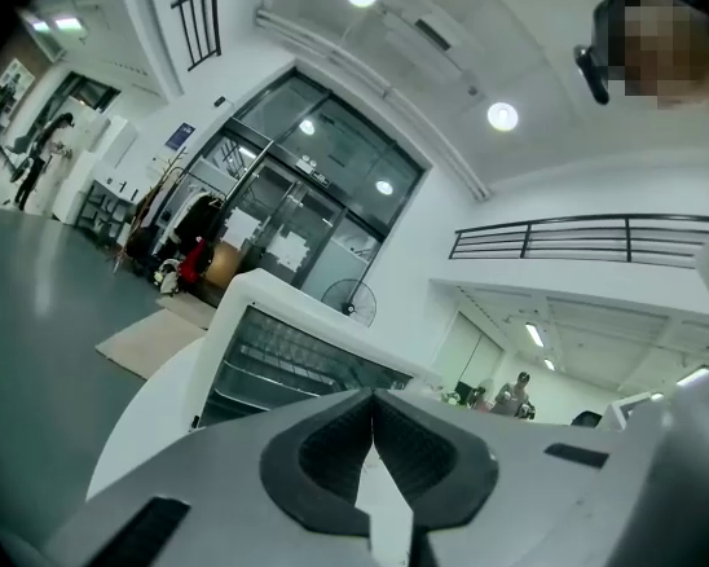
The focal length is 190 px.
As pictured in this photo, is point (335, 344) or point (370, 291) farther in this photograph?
point (370, 291)

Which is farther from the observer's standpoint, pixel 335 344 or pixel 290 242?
pixel 290 242

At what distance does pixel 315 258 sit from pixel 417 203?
2.160 metres

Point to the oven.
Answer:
[280, 355]

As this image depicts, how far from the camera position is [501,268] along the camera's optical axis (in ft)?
8.130

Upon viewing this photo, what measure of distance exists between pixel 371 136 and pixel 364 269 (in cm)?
261.3

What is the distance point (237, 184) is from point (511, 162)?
476.1 centimetres

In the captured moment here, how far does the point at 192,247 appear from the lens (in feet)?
7.041

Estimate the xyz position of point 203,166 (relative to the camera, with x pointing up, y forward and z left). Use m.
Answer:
(1.787, 2.340, 2.279)

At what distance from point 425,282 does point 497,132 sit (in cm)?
312.6

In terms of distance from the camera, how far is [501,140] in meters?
2.540

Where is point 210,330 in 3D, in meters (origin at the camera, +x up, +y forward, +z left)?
(-0.051, 0.193, 0.165)

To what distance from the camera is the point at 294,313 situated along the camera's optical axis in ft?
0.749

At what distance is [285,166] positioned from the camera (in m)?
2.825

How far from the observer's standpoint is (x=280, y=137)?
8.922ft

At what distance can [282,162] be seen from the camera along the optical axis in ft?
9.111

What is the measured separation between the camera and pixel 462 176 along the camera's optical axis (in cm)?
359.3

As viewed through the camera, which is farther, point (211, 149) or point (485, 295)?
point (485, 295)
